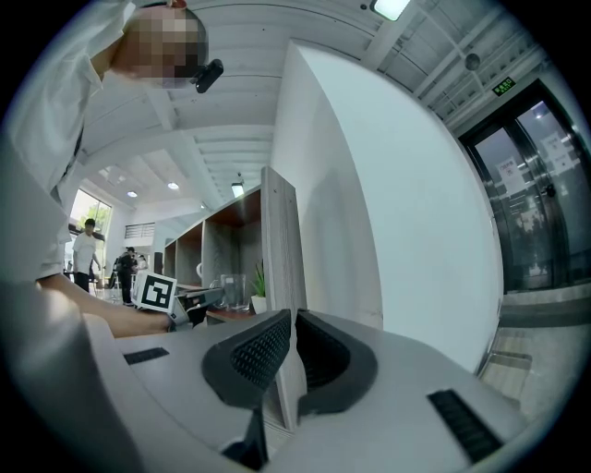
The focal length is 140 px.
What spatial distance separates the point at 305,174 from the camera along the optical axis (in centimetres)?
42.9

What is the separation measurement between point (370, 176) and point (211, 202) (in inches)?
136.08

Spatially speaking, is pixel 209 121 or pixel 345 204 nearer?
pixel 345 204

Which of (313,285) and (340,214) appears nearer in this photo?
(340,214)

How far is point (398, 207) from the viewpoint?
0.624 ft

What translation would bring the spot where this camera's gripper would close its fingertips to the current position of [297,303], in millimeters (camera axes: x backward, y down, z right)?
(-185, 89, 11)

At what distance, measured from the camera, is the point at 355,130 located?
0.220 m

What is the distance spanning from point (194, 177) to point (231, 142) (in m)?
0.930

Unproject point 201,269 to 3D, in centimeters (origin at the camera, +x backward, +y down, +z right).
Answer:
(-35.7, 8.8, -27.5)

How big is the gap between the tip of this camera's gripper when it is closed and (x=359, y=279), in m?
0.142

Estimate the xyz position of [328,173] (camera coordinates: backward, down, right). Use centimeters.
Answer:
(-28.3, -14.3, 7.0)

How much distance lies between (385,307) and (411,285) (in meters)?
0.059

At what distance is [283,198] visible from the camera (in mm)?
316

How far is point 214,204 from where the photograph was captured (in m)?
2.952

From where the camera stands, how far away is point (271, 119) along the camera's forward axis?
1.360 meters

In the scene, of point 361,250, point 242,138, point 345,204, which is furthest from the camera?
point 242,138

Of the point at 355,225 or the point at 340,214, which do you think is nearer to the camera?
the point at 355,225

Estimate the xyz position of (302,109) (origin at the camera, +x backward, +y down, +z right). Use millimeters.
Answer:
(-415, -489, 23)

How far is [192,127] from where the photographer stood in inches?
44.43

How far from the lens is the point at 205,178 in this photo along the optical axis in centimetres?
208.2

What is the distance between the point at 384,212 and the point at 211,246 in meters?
0.448

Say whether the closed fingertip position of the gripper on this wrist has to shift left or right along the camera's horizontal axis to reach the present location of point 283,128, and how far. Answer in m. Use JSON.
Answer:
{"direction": "left", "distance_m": 0.089}

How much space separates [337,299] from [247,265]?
0.309 metres

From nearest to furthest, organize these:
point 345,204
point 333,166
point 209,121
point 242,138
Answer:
point 345,204 → point 333,166 → point 209,121 → point 242,138

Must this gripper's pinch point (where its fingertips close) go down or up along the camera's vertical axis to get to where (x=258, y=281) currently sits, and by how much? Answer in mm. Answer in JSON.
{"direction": "down", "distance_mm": 44}

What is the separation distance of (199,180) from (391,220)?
2847mm

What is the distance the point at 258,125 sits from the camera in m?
1.316
